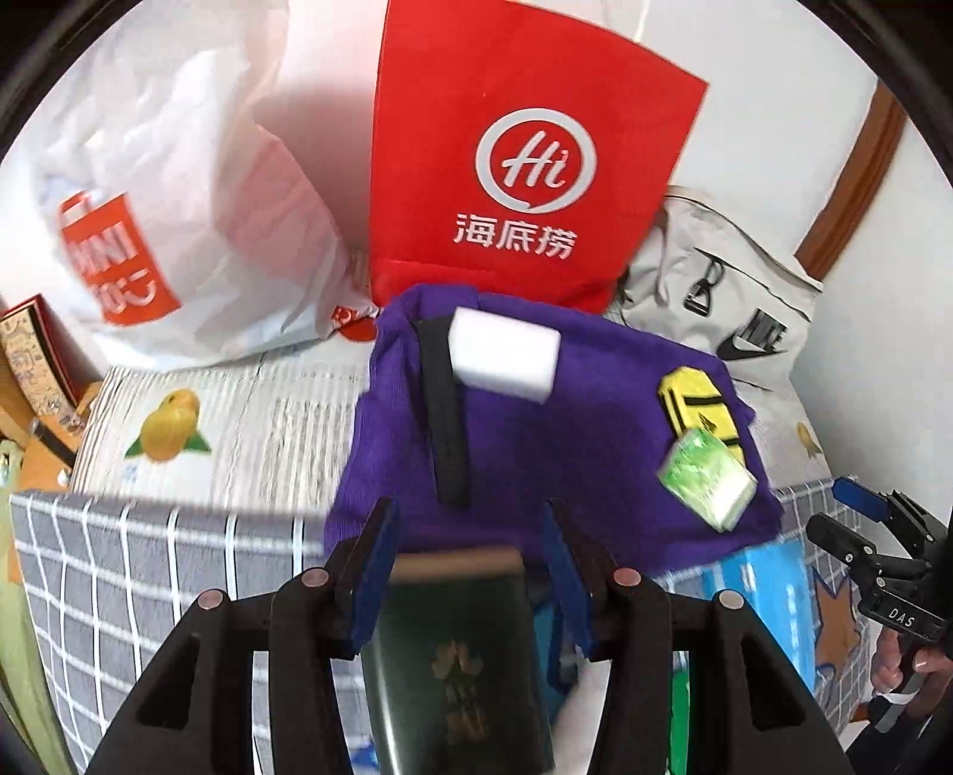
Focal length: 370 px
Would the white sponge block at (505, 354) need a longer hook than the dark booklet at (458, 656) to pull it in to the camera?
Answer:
Yes.
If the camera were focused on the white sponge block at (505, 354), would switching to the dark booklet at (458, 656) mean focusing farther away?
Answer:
No.
